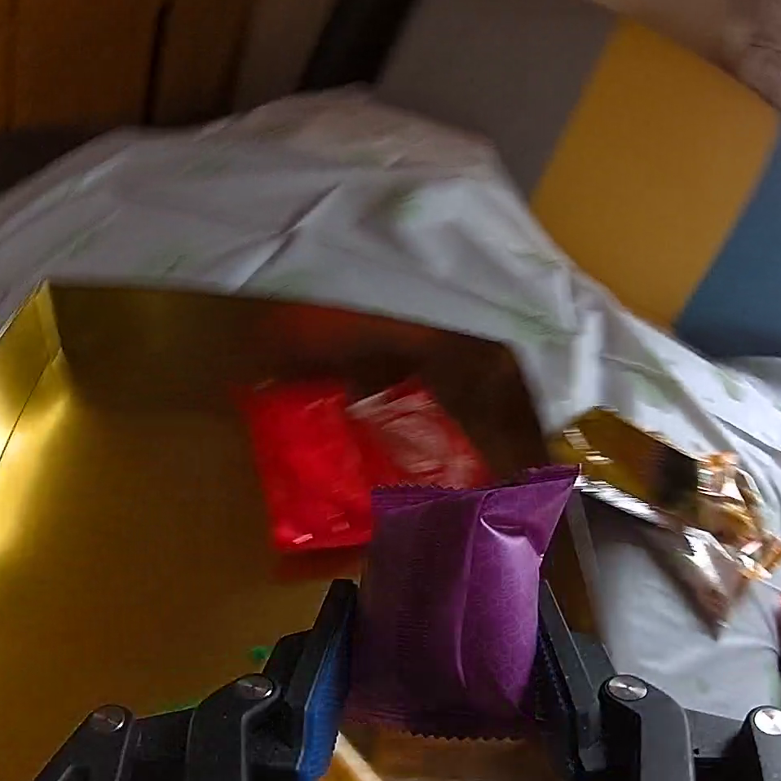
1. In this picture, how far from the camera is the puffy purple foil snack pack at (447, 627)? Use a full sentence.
The z-distance from the camera to the puffy purple foil snack pack at (447, 627) is 8.8 cm.
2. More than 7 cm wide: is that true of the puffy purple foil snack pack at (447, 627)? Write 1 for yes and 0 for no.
0
